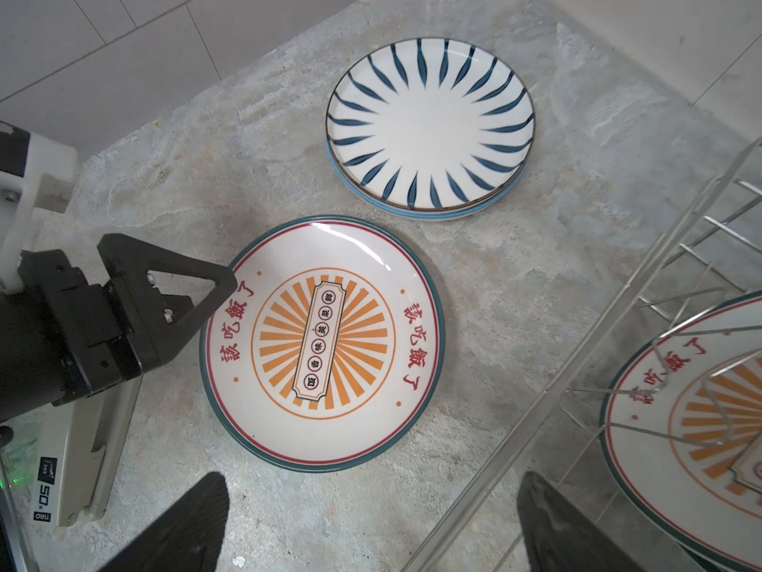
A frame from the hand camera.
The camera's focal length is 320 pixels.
Q1. Determine whether the gripper lies to the right or left of the rack seen at [706, 247] in image coordinates.
A1. left

Q2. Which direction should the gripper move sideways to line up with the striped plate seen at [429, 110]?
A2. right

Q3. which way does the striped plate seen at [429, 110] move in the image to get to the rack seen at [706, 247], up or down?
A3. down

Q4. Say the robot moves its gripper 100 mm forward in the direction it's pointing. Would the fingertips end up short of where they'd be level with the rack seen at [706, 247]? Write 1 for yes and 0 for no.
A4. 1

